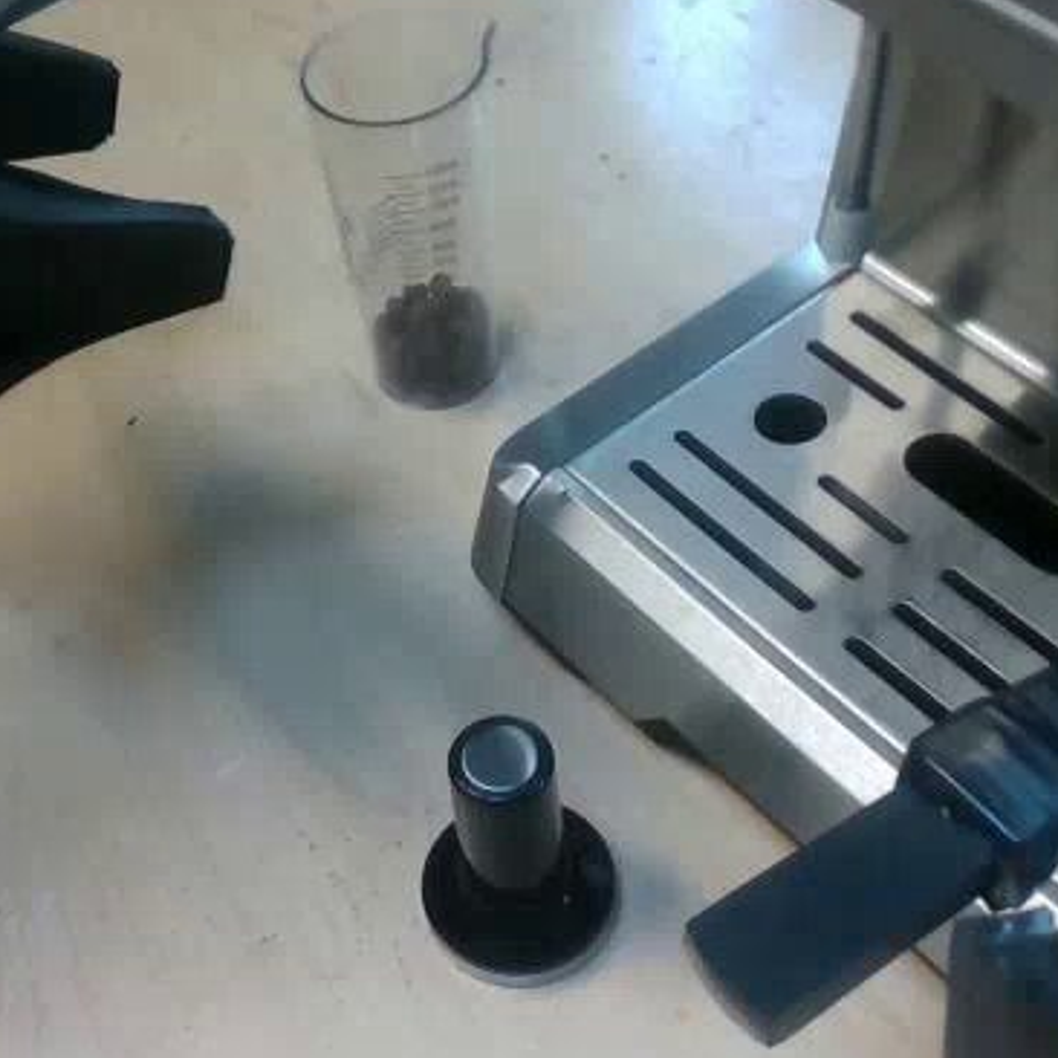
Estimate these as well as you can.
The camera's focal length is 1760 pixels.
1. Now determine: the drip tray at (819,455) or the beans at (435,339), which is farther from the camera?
the beans
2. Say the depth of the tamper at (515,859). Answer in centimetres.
42.5 centimetres
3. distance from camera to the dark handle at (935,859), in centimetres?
27.9 centimetres
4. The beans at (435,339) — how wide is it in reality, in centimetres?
3.9 centimetres
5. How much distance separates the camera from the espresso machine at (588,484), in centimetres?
46.6 centimetres
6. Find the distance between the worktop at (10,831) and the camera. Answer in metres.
0.497 metres
